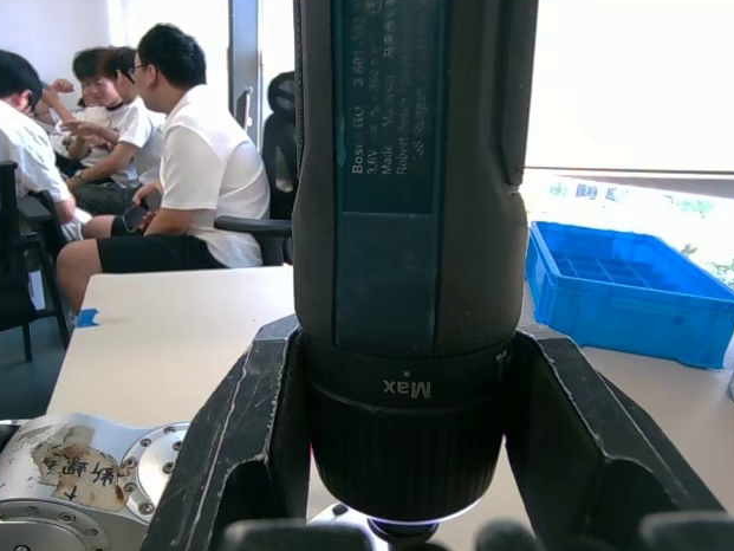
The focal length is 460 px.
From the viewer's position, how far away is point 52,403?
0.363 meters

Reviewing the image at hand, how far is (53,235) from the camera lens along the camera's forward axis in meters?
1.321

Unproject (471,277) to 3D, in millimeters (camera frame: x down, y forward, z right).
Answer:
(0, 66, 15)

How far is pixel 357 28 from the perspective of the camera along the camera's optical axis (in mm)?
59

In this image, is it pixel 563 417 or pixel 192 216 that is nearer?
pixel 563 417

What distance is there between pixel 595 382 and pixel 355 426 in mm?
37

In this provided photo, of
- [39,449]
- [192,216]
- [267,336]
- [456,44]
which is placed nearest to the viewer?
[456,44]

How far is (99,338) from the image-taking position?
46.3cm

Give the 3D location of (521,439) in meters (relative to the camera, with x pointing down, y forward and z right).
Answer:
(0.027, 0.077, 0.026)

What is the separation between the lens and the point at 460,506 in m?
0.081

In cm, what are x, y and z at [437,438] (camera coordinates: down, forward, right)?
(2.6, 7.3, 1.1)

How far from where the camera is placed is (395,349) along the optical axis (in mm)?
69

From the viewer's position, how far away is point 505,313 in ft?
0.236

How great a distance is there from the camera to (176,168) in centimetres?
127.3

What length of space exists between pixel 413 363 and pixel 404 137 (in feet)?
0.106

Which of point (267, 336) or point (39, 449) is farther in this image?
point (39, 449)

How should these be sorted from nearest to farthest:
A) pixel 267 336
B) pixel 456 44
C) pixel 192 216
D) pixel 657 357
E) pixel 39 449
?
pixel 456 44
pixel 267 336
pixel 39 449
pixel 657 357
pixel 192 216

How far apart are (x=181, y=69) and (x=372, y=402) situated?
5.013 feet

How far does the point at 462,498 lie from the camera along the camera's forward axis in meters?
0.081

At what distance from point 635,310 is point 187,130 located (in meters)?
1.176

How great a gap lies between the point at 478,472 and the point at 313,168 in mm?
58

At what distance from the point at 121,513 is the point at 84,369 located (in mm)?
271

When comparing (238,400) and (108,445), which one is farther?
(108,445)
